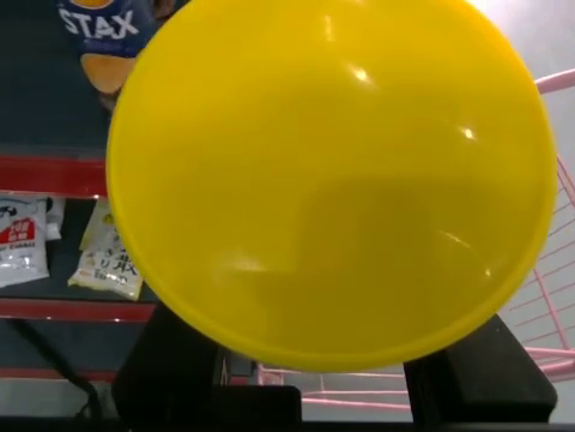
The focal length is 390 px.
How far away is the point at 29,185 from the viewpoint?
0.370 m

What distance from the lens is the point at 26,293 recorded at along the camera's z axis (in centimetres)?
71.3

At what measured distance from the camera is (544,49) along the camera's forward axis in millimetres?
2189

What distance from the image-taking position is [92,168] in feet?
1.183

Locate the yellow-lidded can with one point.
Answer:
[333,180]

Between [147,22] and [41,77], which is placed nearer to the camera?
[147,22]

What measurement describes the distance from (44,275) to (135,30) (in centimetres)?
62.0

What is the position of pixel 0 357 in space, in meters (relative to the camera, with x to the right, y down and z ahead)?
(-0.771, 0.379, 1.050)

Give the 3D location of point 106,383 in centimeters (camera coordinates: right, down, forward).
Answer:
(-49.3, 45.5, 106.8)

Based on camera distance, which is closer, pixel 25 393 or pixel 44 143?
pixel 44 143

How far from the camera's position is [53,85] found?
0.407 meters

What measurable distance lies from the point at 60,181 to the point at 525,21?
2.725 meters

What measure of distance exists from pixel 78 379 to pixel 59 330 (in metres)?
0.141

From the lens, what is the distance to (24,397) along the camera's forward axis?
106.7 cm

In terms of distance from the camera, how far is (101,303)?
2.354 feet

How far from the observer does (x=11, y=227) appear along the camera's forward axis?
28.59 inches

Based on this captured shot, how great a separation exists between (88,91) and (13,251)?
1.552 ft

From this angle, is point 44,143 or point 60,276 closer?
point 44,143
